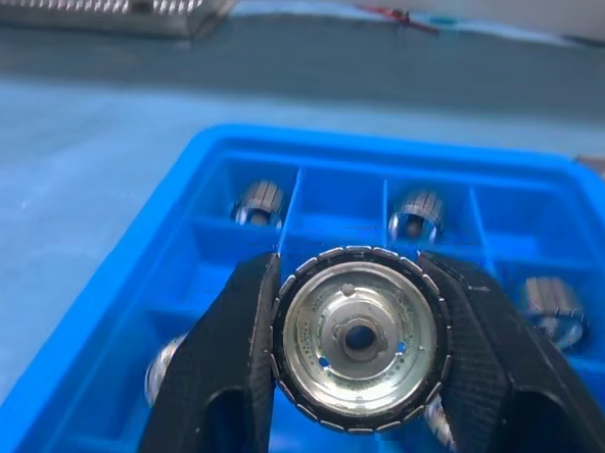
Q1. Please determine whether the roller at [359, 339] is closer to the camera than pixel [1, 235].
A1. Yep

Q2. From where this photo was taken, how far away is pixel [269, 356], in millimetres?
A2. Pixel [269, 356] sits about 80mm away.

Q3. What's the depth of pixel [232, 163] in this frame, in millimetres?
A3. About 237mm.

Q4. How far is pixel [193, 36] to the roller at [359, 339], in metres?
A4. 0.542m

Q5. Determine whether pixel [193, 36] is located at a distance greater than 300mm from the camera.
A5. Yep

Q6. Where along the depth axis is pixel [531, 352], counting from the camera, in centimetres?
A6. I'd estimate 6.2cm.

